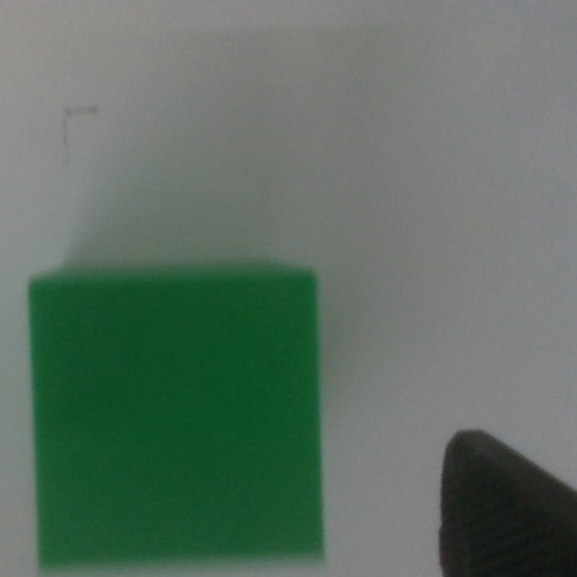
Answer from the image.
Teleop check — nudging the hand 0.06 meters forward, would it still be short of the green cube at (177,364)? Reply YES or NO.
NO
